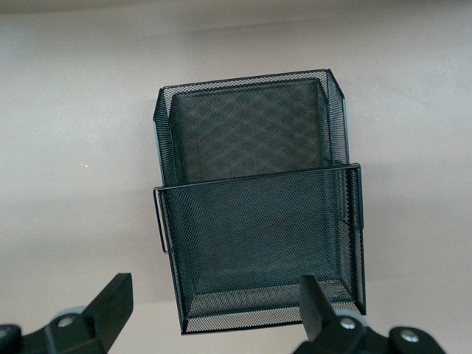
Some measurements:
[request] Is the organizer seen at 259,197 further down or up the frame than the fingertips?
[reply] up
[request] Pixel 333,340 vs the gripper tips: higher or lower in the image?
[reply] lower
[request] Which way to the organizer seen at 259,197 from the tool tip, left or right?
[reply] right
